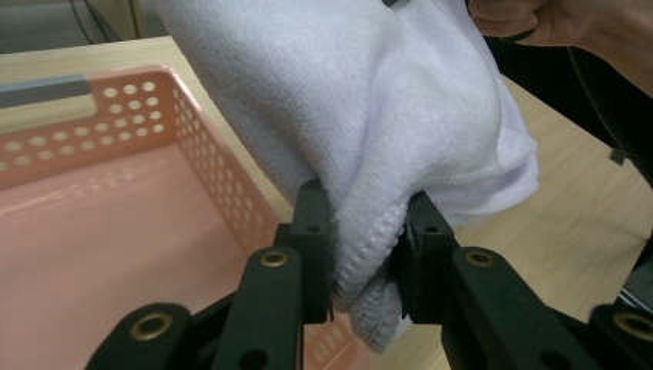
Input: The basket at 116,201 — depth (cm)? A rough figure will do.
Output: 29 centimeters
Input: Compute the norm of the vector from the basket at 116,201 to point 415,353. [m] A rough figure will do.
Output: 0.28 meters
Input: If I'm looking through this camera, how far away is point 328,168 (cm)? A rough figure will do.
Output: 9 centimeters
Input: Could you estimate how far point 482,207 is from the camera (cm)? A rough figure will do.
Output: 13 centimeters
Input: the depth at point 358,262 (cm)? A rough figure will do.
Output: 8 centimeters
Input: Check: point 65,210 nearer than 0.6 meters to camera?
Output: Yes
